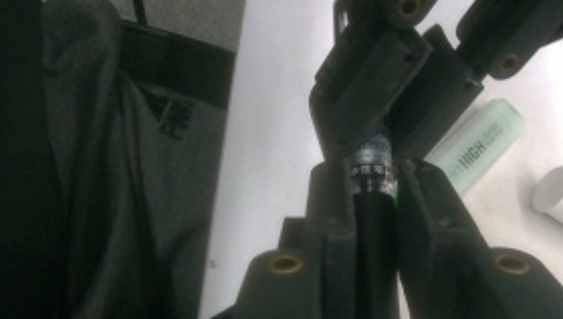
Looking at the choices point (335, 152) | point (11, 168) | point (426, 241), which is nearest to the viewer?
point (426, 241)

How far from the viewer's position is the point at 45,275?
0.207 metres

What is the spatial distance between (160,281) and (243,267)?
0.328ft

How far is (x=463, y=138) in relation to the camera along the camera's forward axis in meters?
0.213

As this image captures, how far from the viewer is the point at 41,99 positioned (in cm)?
21.8

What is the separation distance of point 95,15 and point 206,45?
9.2 cm

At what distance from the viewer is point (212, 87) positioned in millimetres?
349

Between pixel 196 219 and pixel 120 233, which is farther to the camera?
pixel 196 219

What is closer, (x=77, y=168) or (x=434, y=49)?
(x=434, y=49)

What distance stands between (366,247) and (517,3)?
0.072m

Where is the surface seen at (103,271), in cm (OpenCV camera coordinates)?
(-9.1, 5.8, 23.9)

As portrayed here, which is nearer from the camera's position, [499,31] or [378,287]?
[378,287]

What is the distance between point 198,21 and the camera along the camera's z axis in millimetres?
985

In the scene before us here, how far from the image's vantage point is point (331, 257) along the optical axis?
0.234ft

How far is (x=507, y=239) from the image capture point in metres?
0.209

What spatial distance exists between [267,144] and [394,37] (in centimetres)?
11.4

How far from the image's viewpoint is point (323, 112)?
115 millimetres

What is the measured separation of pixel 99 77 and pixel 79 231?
0.338ft

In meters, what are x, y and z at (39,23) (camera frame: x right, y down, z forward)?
(-0.115, -0.066, 0.226)

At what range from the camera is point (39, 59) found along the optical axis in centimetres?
22.2

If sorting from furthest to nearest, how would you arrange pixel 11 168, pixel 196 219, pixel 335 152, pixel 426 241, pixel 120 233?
pixel 196 219 → pixel 120 233 → pixel 11 168 → pixel 335 152 → pixel 426 241

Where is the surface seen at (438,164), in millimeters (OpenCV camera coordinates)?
(76, 2, 203)
